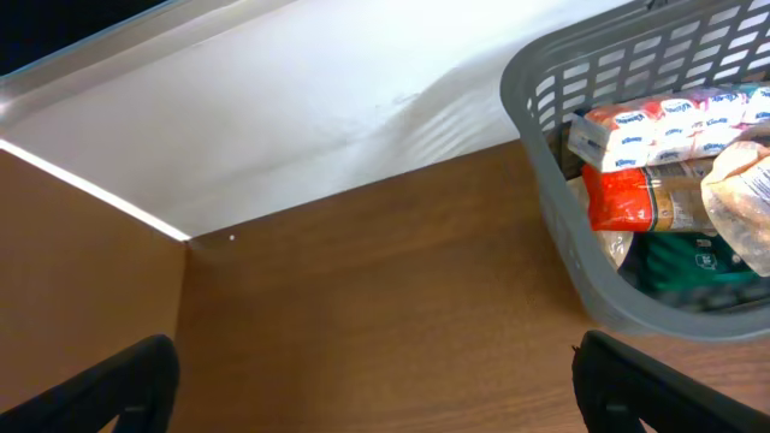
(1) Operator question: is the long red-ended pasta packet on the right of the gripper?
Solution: Yes
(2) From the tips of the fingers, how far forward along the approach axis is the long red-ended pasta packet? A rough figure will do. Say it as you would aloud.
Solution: Twelve inches
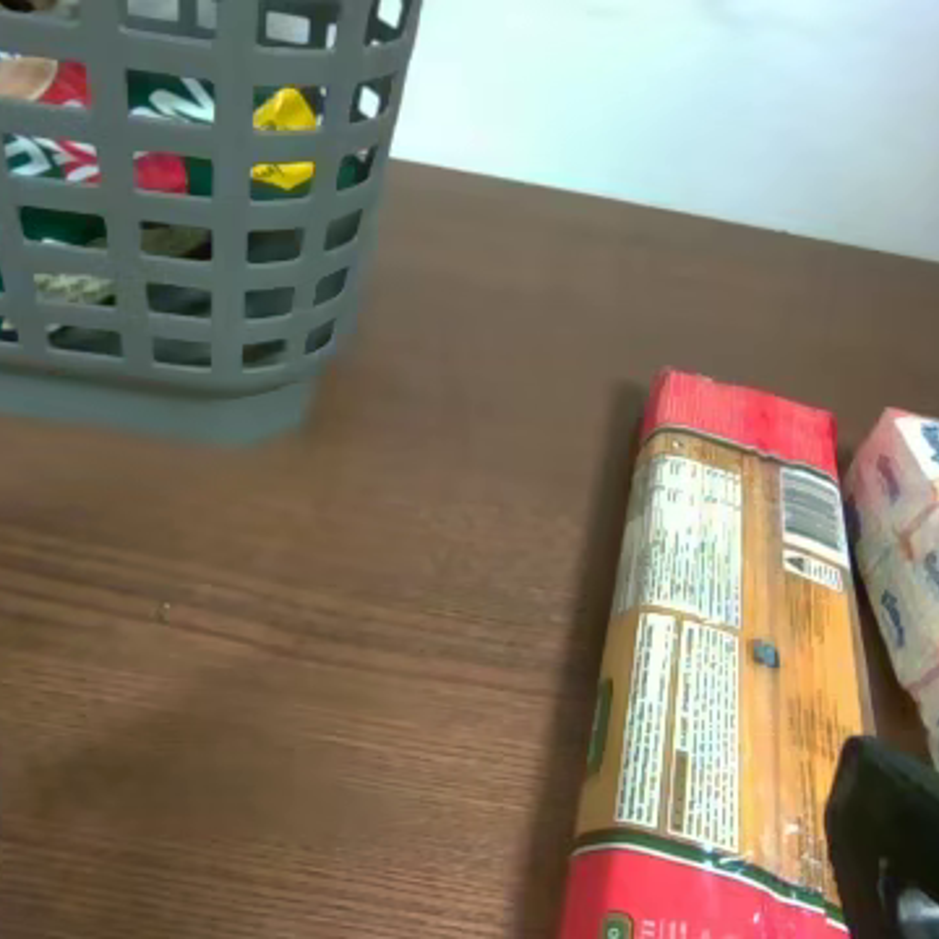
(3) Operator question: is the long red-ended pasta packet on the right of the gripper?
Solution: Yes
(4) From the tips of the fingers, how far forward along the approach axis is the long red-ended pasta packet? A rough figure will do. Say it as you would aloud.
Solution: Five inches
